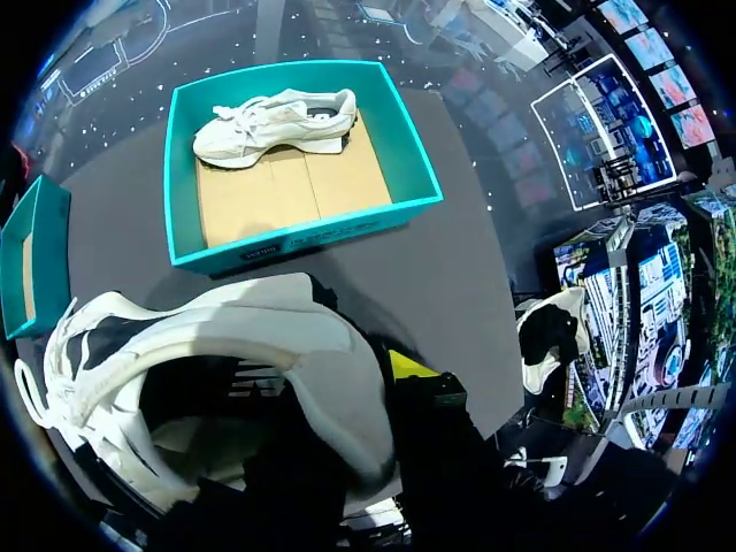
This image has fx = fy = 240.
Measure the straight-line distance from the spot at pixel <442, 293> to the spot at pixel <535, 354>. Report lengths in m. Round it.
1.01 metres.
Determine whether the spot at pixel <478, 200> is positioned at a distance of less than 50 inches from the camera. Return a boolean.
True
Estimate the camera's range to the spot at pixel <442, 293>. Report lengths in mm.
487 millimetres.
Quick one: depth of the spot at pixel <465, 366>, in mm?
488 millimetres.
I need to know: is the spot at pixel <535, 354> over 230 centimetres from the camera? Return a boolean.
False
